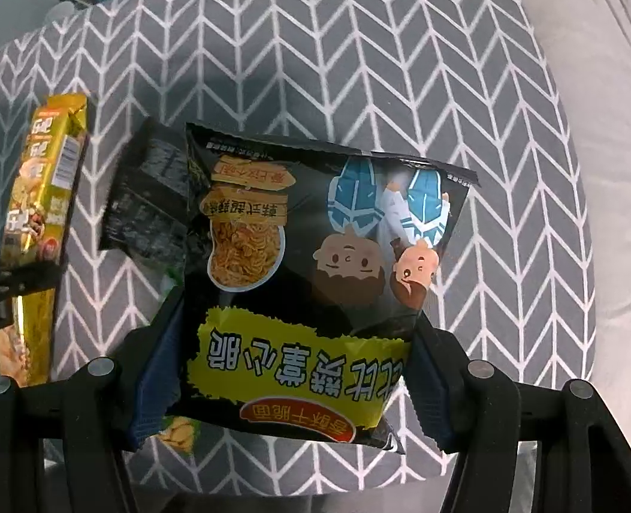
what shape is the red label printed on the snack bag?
It's an oval.
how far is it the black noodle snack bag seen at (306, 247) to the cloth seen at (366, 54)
Around 0.183 m.
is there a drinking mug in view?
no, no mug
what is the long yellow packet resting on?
It's on the grey fabric with the white chevron pattern.
